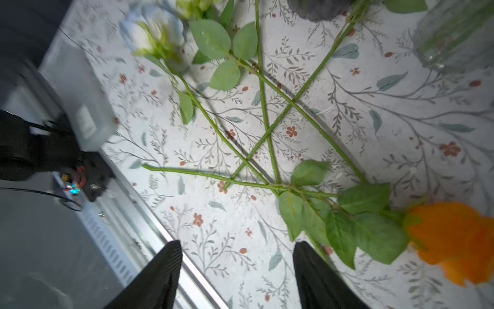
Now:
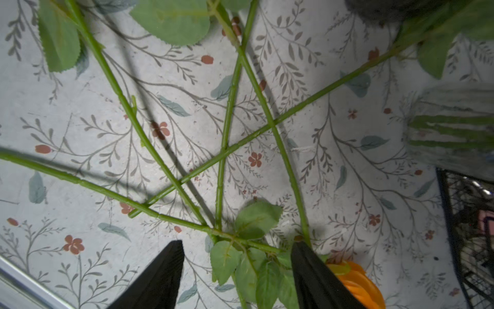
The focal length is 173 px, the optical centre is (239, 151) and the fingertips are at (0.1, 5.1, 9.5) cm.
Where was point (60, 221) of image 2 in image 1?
[191, 204]
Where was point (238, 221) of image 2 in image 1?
[293, 178]
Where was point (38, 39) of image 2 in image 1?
[179, 115]
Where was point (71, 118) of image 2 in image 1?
[192, 143]
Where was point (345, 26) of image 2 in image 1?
[318, 30]
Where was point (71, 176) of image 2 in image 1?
[194, 171]
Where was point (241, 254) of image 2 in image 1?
[302, 202]
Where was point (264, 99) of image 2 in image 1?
[282, 92]
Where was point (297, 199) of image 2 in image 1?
[338, 151]
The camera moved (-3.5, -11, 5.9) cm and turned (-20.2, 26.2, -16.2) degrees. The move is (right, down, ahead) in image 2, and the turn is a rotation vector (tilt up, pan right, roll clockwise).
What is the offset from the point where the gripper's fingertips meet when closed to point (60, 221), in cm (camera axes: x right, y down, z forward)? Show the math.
Match in image 1: (191, 204)
Lens distortion: small
Corrected for the turn = (191, 204) rotated by (20.2, -26.2, 16.2) degrees = (81, 114)
Disparity in y = 114 − 221 = -107 px
Pixels from centre = 114 − 151 = -37 px
Depth = (focal length × move down − pixels from centre × move ahead) / disparity = (173 × (-11) − (-37) × 5.9) / (-107) = (-1903 − (-218.3)) / (-107) = -1684.7 / (-107) = 15.7 cm
Right of the camera ≈ -16.3 cm
Down from the camera ≈ 6.0 cm
From the fingertips = (right, down, depth) − fingertips = (-16.3, 6.0, 15.7) − (0.1, 5.1, 9.5) = (-16.4, 0.9, 6.2) cm
If I closed now, would that point be between the fingertips? no
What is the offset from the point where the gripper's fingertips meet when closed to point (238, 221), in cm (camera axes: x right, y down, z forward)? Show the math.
Match in image 1: (293, 178)
Lens distortion: small
Corrected for the turn = (293, 178) rotated by (20.2, -26.2, 16.2) degrees = (212, 119)
Disparity in y = 119 − 221 = -102 px
Pixels from centre = 119 − 151 = -32 px
Depth = (focal length × move down − pixels from centre × move ahead) / disparity = (173 × (-11) − (-32) × 5.9) / (-102) = (-1903 − (-188.8)) / (-102) = -1714.2 / (-102) = 16.8 cm
Right of the camera ≈ -0.1 cm
Down from the camera ≈ 6.3 cm
From the fingertips = (right, down, depth) − fingertips = (-0.1, 6.3, 16.8) − (0.1, 5.1, 9.5) = (-0.2, 1.2, 7.3) cm
If I closed now, would that point be between the fingertips? no
